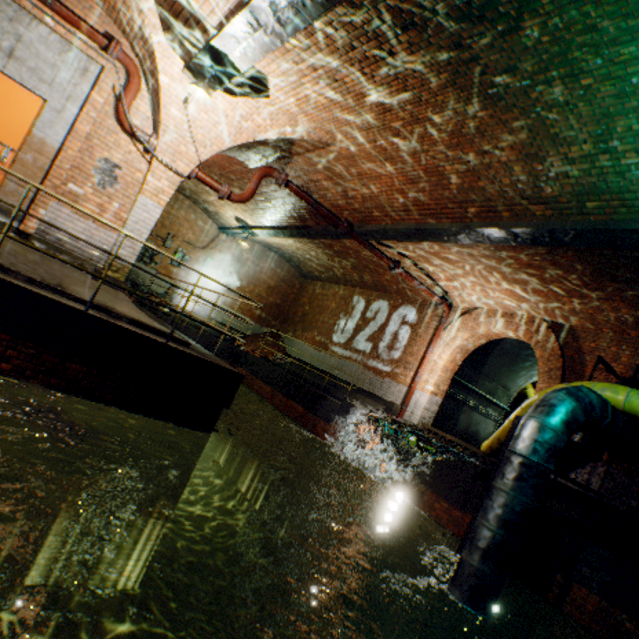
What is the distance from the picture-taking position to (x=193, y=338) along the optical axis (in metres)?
17.9

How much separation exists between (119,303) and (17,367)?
7.51 ft

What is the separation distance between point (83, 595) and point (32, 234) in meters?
6.15

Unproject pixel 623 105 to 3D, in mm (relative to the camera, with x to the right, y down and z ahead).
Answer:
(3379, -2357, 4854)

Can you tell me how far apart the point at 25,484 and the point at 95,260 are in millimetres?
4121

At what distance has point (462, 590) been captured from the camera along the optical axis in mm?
5186

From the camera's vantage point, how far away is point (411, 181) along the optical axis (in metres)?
8.53

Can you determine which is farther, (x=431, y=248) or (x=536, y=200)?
(x=431, y=248)

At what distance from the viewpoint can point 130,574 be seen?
25.3ft

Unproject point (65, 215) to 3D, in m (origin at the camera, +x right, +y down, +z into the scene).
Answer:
(-4.55, -1.84, 8.44)

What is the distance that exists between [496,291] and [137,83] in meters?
9.52

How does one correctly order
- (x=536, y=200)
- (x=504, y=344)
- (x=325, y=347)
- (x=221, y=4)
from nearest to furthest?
(x=221, y=4)
(x=536, y=200)
(x=504, y=344)
(x=325, y=347)

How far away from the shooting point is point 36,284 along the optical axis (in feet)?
23.3

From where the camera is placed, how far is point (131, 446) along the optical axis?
7404 millimetres

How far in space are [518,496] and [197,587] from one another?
26.7ft

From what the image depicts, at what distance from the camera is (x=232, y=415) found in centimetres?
1772

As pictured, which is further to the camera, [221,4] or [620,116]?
[221,4]

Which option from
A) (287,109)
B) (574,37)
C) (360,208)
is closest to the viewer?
(574,37)

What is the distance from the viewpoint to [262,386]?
16891mm

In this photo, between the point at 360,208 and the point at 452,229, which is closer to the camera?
the point at 452,229

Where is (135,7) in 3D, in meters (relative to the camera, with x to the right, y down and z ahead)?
(-2.84, -4.85, 7.49)

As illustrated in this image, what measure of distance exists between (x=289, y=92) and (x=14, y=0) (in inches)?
174

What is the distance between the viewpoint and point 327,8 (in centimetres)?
508
